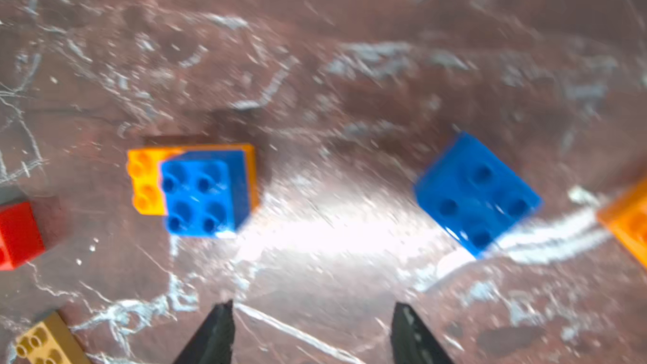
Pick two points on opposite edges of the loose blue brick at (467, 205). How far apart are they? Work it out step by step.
Physical span: about 3.1 cm
Opposite edges: (446, 229), (505, 164)
Span in pixels = sqrt((505 - 446)^2 + (229 - 164)^2) = 88 px
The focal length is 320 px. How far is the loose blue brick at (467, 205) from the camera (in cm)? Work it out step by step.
Distance from the camera = focal length * physical span / span in pixels = 320 * 3.1 / 88 = 11.3 cm
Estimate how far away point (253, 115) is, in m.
0.15
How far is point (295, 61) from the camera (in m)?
0.14
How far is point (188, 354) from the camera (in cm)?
7.3
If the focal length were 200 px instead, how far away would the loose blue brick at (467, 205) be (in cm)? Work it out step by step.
Distance from the camera = focal length * physical span / span in pixels = 200 * 3.1 / 88 = 7.0 cm
